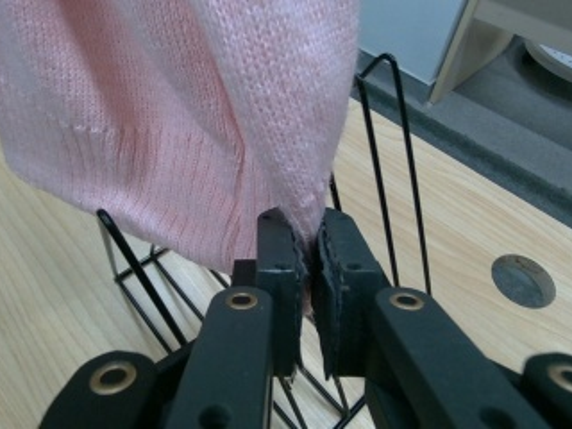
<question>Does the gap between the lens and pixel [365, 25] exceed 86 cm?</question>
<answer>Yes.</answer>
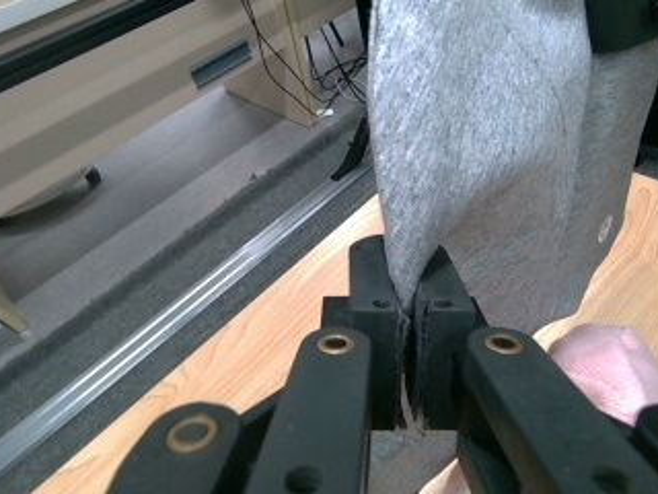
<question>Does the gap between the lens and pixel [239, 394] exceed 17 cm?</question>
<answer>Yes.</answer>
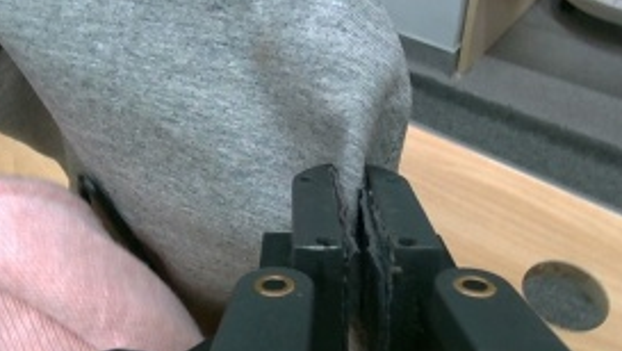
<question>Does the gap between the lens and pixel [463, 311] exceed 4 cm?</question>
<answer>Yes.</answer>
